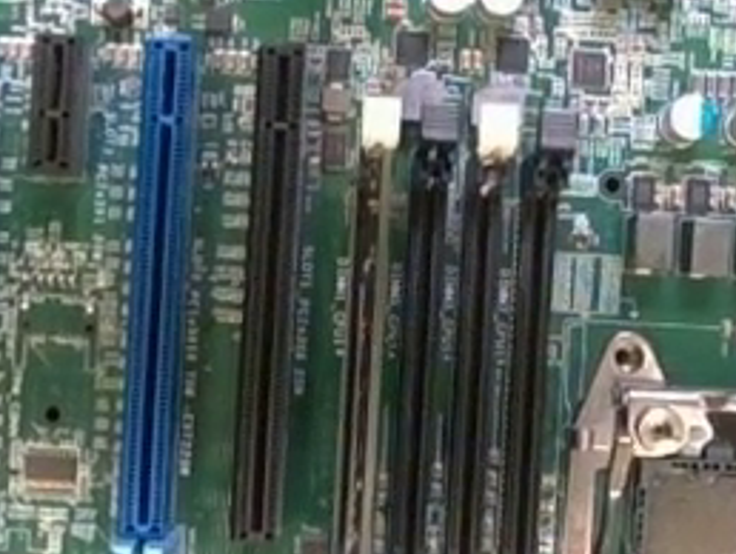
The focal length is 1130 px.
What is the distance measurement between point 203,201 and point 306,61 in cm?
3.2

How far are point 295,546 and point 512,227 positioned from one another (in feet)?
0.234

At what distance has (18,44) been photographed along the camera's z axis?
0.676ft

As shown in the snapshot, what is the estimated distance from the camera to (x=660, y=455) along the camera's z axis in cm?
20.8

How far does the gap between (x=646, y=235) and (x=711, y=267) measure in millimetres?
13

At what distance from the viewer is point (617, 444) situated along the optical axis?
20.8 cm

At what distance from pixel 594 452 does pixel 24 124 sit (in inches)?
4.79

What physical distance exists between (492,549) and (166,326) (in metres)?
0.072

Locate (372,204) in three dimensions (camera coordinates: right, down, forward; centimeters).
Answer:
(0.1, -1.2, 19.2)

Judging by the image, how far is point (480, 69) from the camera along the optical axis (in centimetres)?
21.0

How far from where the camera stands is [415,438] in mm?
206

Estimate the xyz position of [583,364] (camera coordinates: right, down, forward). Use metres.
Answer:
(0.040, 0.016, 0.210)

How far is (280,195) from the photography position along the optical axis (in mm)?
203

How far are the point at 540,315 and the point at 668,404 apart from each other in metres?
0.028

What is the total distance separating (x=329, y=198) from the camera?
0.208 m

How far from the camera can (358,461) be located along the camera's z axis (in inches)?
8.12

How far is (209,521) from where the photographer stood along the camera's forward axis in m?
0.206

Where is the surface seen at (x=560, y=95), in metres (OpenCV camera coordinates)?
(0.035, -0.033, 0.210)
